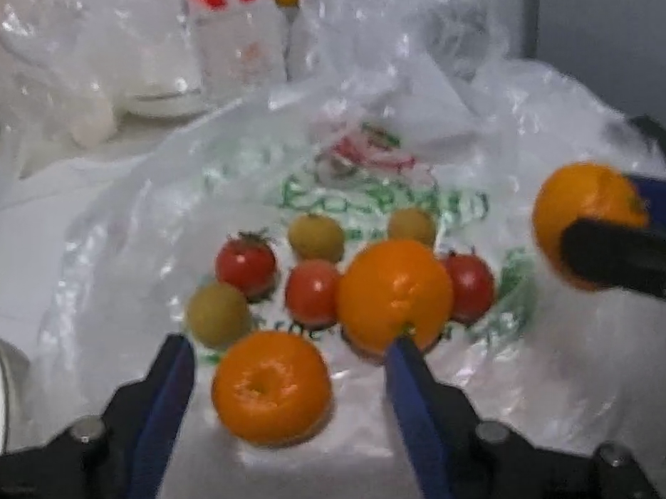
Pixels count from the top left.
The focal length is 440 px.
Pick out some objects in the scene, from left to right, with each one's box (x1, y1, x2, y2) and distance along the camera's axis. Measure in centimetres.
- red tomato: [215, 233, 277, 301]; 19.0 cm
- red tomato: [284, 260, 340, 330]; 17.2 cm
- red tomato: [442, 253, 496, 325]; 16.4 cm

